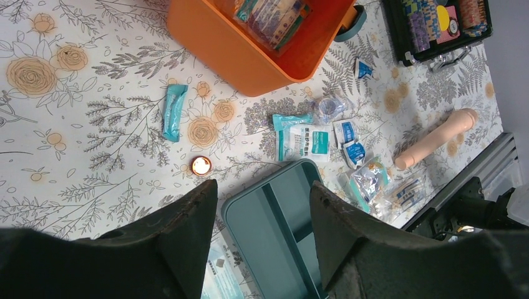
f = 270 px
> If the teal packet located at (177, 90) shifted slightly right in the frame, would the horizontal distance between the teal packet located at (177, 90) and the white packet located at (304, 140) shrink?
yes
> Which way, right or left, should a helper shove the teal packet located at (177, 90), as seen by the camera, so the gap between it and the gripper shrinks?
right
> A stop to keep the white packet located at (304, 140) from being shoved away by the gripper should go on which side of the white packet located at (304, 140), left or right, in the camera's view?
right
